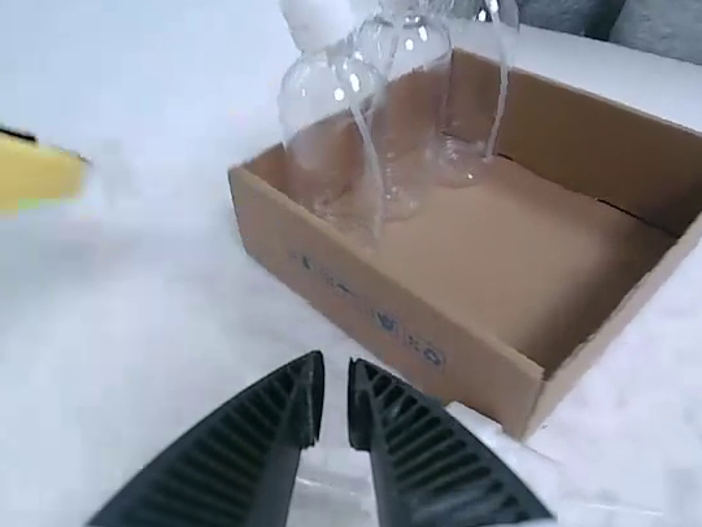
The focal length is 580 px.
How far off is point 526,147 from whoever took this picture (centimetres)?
Depth: 33.9 centimetres.

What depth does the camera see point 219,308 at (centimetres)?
Close to 28.6 centimetres.

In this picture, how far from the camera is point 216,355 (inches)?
Approximately 10.4 inches.

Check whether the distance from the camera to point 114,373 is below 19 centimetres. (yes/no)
No

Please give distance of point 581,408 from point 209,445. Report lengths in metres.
They're about 0.172 metres apart.

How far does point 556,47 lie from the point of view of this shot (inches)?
Roughly 18.6 inches.

